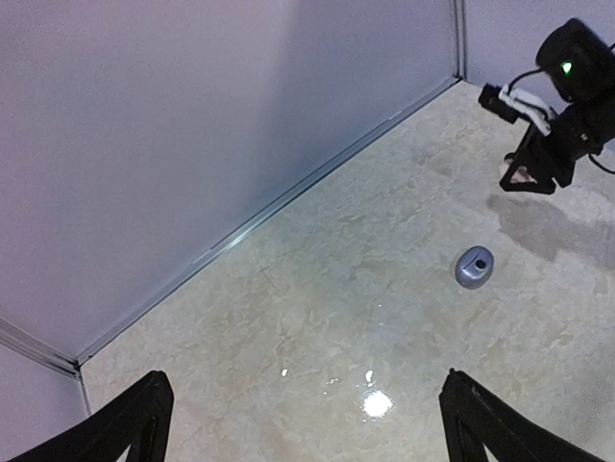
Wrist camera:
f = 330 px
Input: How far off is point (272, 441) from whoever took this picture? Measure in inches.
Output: about 14.3 inches
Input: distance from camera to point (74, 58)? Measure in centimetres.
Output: about 30.5 centimetres
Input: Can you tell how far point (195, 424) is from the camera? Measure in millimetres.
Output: about 398 millimetres
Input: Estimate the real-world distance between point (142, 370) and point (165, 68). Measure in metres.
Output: about 0.476 metres
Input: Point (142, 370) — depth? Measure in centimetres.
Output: about 47.4 centimetres
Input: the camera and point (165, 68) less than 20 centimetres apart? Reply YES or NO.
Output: NO
